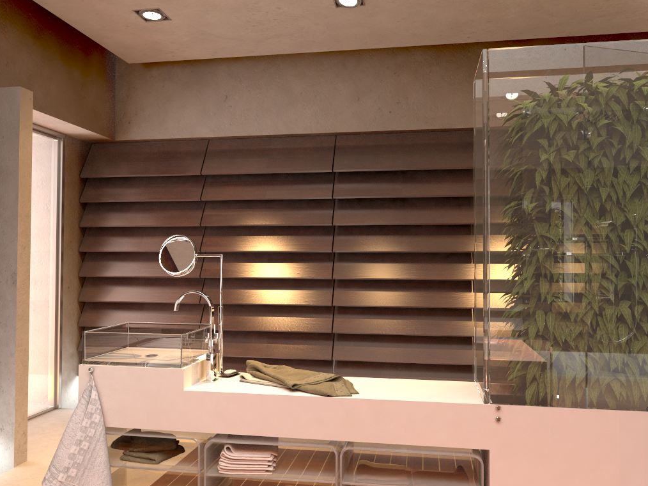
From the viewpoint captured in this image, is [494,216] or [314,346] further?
[314,346]

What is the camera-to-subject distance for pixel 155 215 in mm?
4271

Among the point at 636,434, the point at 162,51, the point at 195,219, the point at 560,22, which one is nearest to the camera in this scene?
the point at 636,434

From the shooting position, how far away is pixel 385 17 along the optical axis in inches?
130

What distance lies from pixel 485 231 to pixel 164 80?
10.6ft

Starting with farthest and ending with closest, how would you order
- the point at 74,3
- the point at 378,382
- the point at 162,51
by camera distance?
the point at 162,51, the point at 74,3, the point at 378,382

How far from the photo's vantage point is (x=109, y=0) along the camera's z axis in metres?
3.11

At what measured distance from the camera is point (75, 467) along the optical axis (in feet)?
6.76

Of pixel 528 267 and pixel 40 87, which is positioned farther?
pixel 40 87

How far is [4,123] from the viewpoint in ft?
9.89

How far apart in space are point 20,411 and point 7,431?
0.11 m

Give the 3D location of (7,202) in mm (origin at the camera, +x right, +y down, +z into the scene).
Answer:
(-1672, -215, 2998)

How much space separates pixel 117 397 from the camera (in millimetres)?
2132

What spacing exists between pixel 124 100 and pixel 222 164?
96cm

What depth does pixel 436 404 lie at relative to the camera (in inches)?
75.8

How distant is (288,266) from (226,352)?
2.52ft

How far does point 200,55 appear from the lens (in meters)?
3.94

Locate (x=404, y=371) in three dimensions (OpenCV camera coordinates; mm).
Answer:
(561, 890, 3936)

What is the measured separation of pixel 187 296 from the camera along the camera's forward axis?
419 centimetres

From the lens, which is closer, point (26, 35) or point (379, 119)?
point (26, 35)

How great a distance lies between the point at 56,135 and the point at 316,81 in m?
1.92

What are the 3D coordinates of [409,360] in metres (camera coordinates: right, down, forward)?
(0.59, 0.81, 3.87)

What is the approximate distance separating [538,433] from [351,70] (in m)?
2.94
